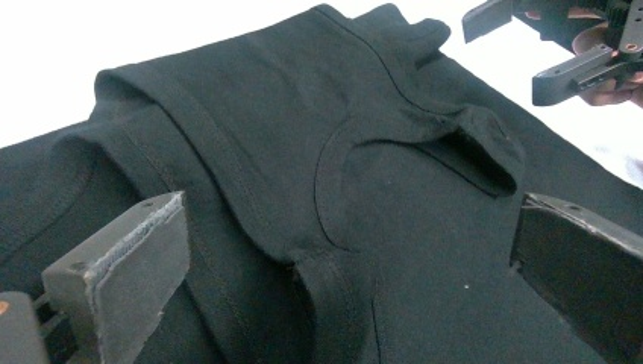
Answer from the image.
[request] Range to point (138, 160)?
[reply] Close to 13.9 cm.
[request] Give the depth of point (228, 307) relative to the camera.
[reply] Maybe 13.5 cm.
[request] Identify the one closer to the camera: point (348, 137) or point (225, 97).
[reply] Point (225, 97) is nearer.
[request] I'd like the distance from the camera to point (469, 64).
[reply] It's 33.7 cm away.
